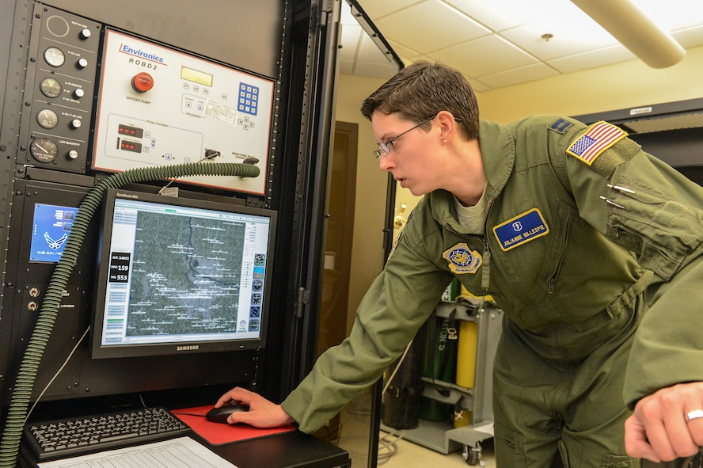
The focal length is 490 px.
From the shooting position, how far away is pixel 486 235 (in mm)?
1146

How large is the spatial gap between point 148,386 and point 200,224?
43 cm

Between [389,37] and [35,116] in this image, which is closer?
[35,116]

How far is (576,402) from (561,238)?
0.42 meters

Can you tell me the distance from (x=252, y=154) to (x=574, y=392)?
1066mm

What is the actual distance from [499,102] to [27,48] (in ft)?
14.2

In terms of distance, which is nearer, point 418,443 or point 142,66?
point 142,66

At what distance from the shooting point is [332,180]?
186 centimetres

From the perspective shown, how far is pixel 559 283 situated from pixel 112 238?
1015 millimetres

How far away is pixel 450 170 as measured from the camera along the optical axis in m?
1.16

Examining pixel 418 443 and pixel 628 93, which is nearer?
pixel 418 443

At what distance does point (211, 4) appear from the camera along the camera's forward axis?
135cm

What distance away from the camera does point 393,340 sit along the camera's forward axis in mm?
1237

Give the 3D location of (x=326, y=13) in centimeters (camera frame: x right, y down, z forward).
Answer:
(-7, -62, 138)

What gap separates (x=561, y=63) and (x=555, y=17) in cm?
85

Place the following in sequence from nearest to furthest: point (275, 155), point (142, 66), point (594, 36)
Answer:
point (142, 66), point (275, 155), point (594, 36)

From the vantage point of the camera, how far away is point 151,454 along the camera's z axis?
35.9 inches

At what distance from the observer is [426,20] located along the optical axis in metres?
3.43

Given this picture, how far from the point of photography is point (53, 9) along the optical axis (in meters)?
1.10

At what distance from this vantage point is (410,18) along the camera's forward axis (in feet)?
11.2

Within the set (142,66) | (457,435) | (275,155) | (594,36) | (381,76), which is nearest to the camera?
(142,66)

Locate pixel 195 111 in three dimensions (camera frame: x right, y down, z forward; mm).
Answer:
(-419, -331, 1318)

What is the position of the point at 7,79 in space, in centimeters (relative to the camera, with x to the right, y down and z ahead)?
(-73, -33, 104)
